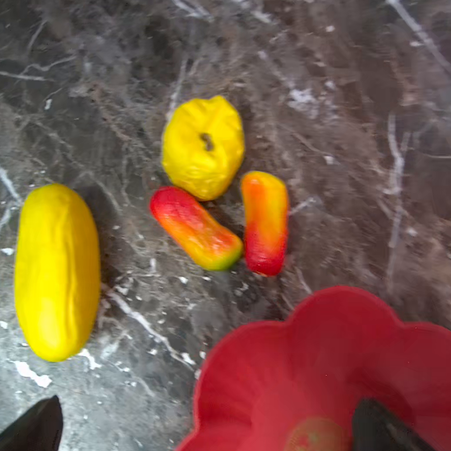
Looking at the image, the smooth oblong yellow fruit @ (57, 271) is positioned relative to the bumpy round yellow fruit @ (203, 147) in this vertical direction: down.
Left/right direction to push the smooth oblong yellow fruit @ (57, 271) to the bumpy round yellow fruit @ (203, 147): right.
